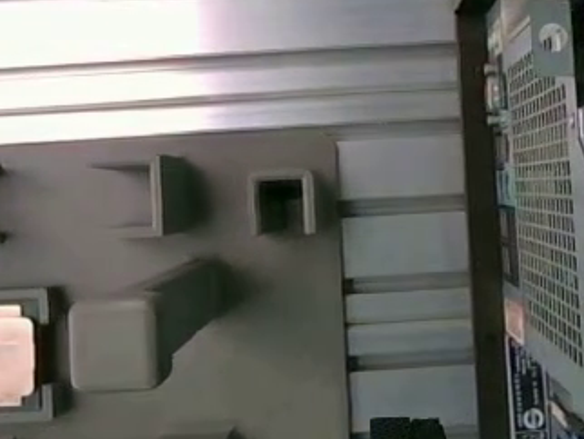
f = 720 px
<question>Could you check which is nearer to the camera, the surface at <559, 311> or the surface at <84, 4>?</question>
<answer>The nearer one is the surface at <559, 311>.</answer>
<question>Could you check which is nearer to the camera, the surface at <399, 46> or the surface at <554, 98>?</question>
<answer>The nearer one is the surface at <554, 98>.</answer>
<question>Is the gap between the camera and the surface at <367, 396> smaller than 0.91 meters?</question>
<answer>Yes.</answer>
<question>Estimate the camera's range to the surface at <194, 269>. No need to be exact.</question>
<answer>Close to 0.33 meters.</answer>
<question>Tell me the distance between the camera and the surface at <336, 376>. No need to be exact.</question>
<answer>Around 0.37 meters.</answer>
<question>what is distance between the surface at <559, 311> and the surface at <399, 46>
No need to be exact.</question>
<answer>It's about 0.17 meters.</answer>
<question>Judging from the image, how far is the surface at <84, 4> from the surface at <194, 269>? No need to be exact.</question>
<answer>I'd say 0.16 meters.</answer>
